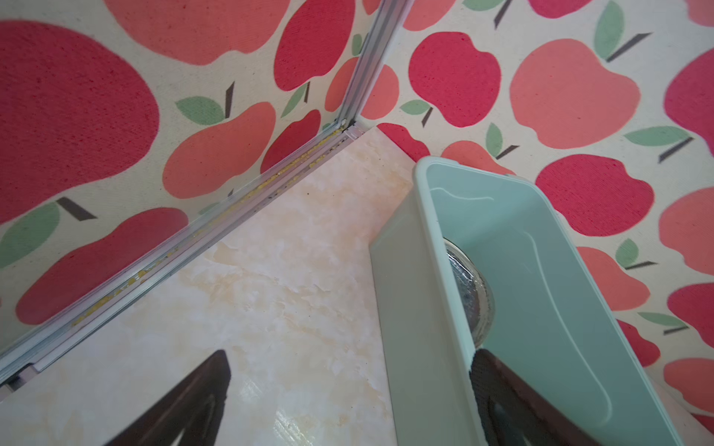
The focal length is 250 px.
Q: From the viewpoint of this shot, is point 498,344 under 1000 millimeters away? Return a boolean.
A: true
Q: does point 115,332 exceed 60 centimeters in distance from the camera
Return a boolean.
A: false
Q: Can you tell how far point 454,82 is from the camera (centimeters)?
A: 50.0
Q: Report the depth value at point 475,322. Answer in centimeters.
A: 39.4
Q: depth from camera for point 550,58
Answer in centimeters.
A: 41.2
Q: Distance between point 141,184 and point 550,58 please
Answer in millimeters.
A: 615
